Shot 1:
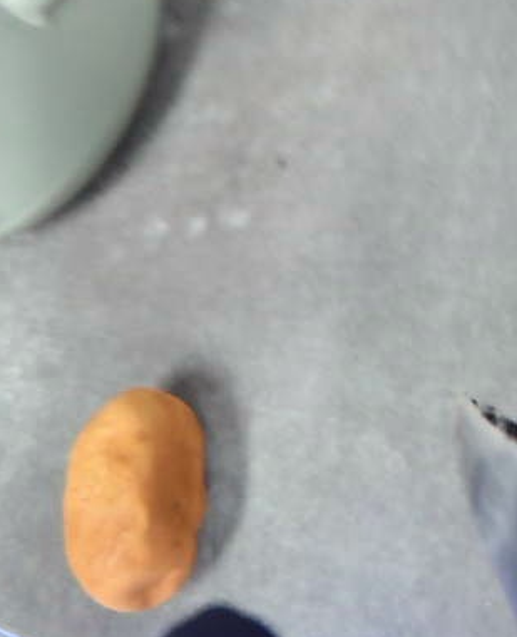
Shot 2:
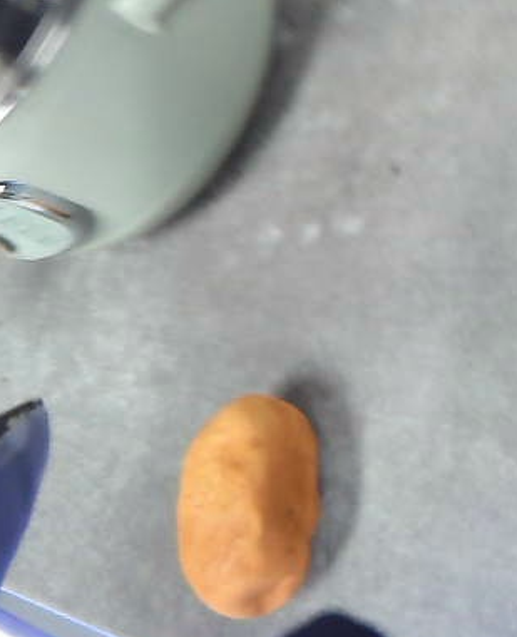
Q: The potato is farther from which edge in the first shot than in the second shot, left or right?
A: Right.
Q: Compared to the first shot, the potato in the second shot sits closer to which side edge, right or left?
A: Right.
